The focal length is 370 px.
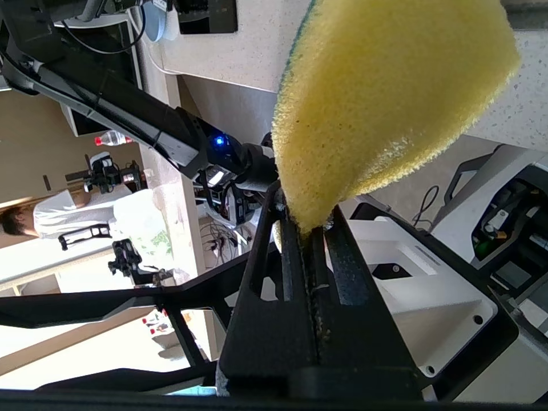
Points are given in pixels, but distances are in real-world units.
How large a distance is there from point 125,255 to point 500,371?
8.058 ft

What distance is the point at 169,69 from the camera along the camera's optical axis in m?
1.142

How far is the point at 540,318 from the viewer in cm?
107.3

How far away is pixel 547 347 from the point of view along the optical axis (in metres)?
0.408

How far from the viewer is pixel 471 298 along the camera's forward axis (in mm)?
433

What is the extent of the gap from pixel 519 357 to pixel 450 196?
826mm

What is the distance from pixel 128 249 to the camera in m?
2.515

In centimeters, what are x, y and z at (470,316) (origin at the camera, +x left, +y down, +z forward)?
(-23.7, 13.4, 45.3)

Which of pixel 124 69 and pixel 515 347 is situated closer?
pixel 515 347

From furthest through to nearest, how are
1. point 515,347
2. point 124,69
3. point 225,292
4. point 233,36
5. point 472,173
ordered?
point 124,69, point 472,173, point 233,36, point 515,347, point 225,292

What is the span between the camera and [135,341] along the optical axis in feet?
12.154

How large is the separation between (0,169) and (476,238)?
3331mm

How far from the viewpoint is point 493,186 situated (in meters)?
1.031

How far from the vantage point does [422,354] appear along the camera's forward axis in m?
0.463

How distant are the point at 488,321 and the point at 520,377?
0.207ft

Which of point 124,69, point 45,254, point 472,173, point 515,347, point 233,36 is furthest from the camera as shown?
point 45,254

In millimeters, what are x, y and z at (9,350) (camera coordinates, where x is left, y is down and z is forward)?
(2493, 1368, 3403)

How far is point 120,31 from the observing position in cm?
127.7

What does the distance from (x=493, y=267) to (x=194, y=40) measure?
94.5 cm

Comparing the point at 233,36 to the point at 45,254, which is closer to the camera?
the point at 233,36

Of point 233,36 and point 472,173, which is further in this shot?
point 472,173

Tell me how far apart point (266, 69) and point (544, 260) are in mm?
824

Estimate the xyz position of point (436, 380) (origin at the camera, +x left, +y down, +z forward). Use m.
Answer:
(-0.210, 0.227, 0.485)
